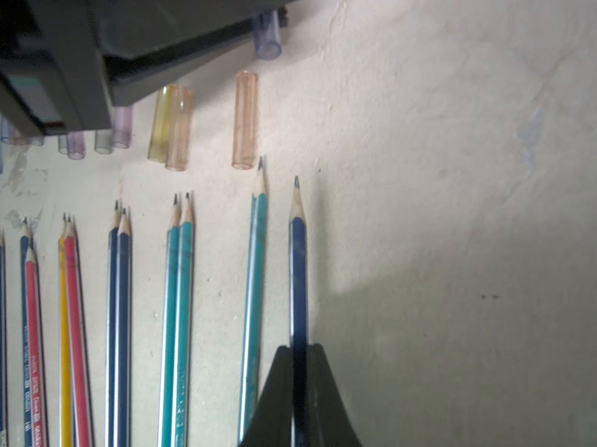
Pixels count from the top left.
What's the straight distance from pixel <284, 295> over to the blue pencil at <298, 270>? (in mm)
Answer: 15
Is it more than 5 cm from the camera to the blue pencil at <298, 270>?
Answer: Yes.
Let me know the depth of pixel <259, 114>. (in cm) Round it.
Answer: 13
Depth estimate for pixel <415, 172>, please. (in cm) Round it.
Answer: 10
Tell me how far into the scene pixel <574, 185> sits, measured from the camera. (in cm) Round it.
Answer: 8
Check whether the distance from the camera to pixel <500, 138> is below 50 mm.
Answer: No.
